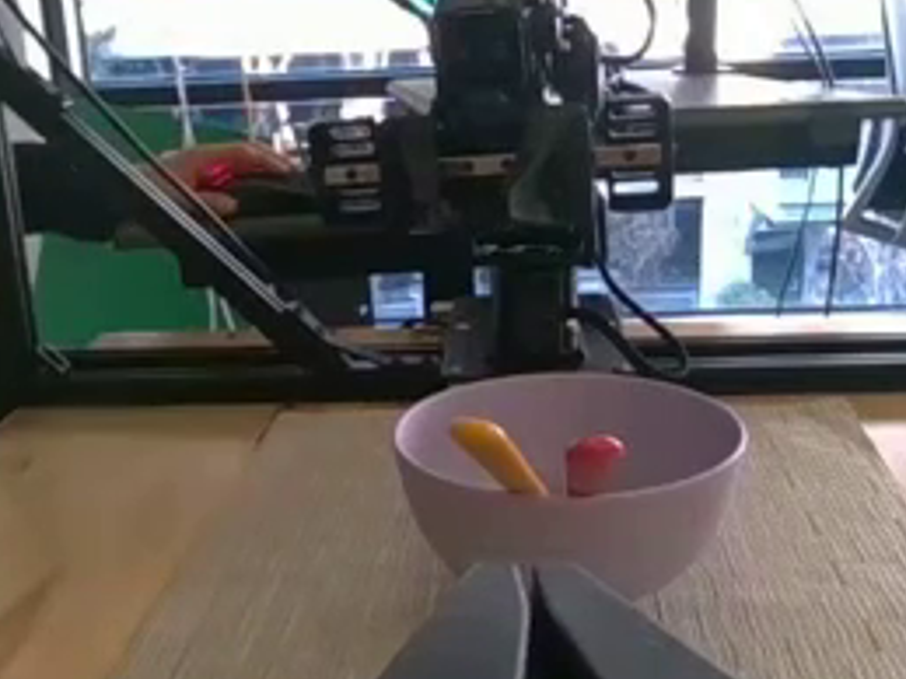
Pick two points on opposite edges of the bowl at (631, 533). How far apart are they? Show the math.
Real size ≈ 14.1 cm
Edges: (397, 452), (725, 500)
Size in the image = √((725 - 397)² + (500 - 452)²) = 331 px
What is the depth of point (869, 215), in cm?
287.8
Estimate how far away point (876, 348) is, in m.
0.795
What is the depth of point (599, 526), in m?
0.425
